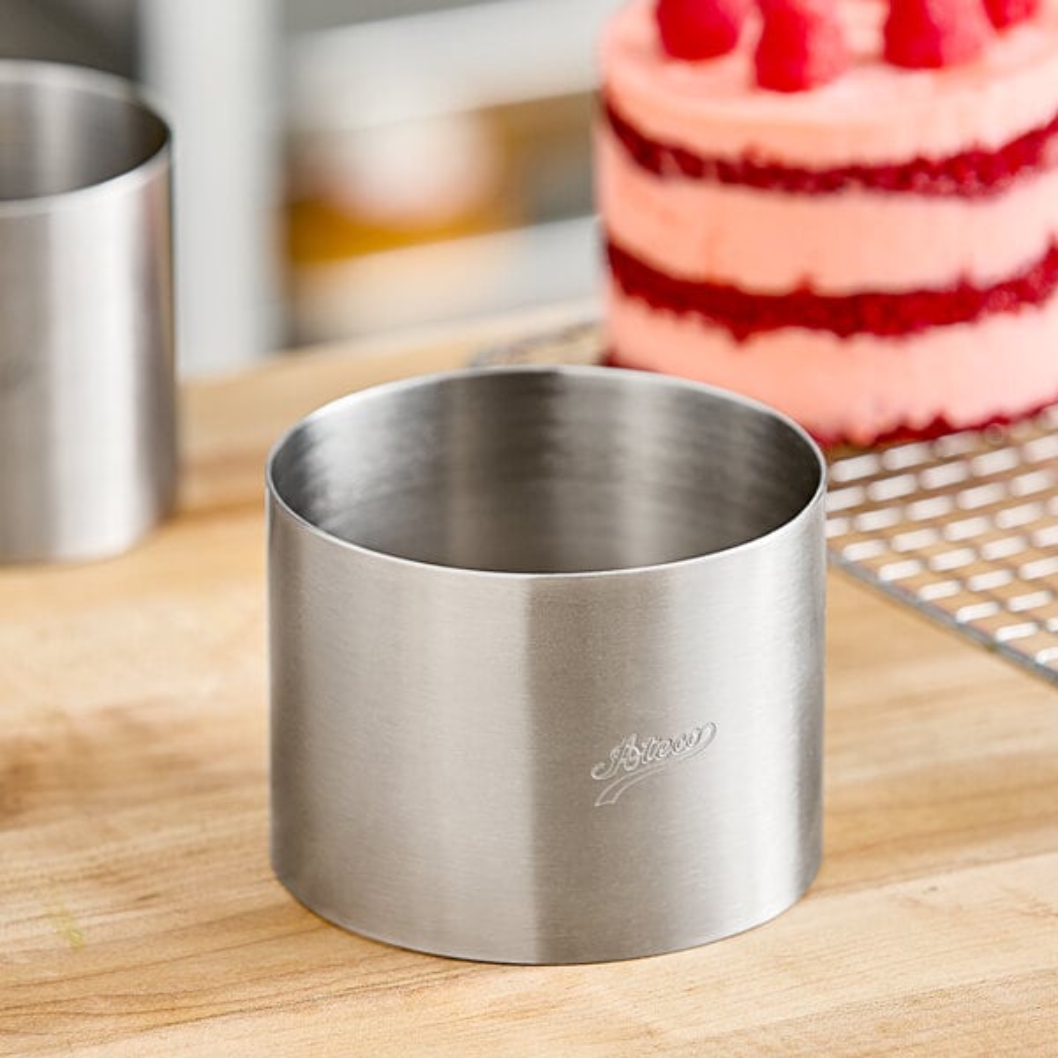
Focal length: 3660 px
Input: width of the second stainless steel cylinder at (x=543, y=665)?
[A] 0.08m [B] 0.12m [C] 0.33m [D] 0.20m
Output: A
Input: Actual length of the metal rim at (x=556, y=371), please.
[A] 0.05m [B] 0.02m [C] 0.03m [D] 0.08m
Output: D
